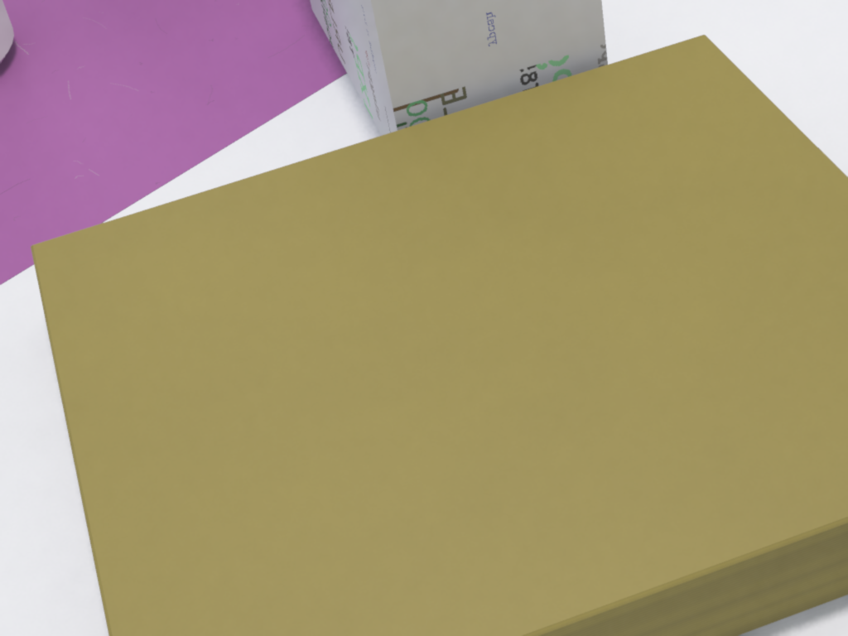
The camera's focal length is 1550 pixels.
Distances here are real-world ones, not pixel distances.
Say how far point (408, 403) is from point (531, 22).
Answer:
14.2 centimeters
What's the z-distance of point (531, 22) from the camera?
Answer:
44.9 centimeters
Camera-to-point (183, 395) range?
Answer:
37.5 centimeters
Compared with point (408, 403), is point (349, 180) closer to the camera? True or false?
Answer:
false
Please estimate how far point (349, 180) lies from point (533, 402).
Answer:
10.9 centimeters
